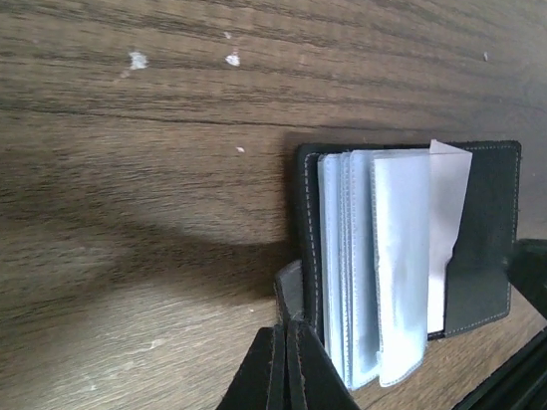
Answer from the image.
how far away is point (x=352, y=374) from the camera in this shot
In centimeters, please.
15.1
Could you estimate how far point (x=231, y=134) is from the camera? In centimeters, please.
13.4
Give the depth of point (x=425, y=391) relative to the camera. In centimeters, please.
22.4
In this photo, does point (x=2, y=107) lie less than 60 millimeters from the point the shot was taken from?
No.
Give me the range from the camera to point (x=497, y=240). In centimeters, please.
20.1
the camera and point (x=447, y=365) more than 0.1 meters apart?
Yes.
